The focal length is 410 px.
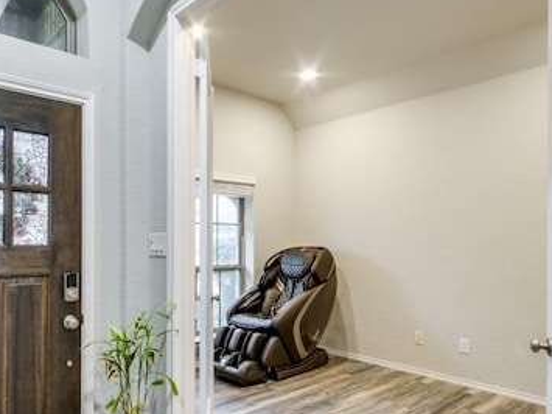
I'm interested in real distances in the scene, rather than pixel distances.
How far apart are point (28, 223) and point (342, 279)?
350 cm

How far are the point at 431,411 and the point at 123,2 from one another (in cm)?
329

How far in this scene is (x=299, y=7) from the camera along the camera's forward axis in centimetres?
296

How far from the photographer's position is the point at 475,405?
130 inches

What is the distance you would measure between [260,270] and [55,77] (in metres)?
3.16

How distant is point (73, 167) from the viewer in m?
1.76

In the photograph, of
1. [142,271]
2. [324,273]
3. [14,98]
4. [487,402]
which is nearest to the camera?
[14,98]

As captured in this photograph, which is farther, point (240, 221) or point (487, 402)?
point (240, 221)

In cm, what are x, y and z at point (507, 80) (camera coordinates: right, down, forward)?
(173, -96, 376)

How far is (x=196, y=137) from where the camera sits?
201 centimetres

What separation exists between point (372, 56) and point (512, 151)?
132cm

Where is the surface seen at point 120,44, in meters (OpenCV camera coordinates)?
(-0.79, -0.81, 2.01)

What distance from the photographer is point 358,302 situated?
443 centimetres

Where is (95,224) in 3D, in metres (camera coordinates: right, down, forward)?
(-0.86, 0.08, 1.81)

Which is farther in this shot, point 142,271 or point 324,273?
point 324,273

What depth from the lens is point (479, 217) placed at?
3.81m

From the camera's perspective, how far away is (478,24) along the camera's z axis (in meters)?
3.40

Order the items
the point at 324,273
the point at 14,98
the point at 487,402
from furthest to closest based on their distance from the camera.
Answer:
the point at 324,273
the point at 487,402
the point at 14,98

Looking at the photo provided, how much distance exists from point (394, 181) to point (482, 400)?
78.0 inches

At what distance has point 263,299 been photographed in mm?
4104

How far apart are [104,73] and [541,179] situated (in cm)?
321

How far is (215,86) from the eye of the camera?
4.23 m

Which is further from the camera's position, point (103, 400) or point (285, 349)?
point (285, 349)
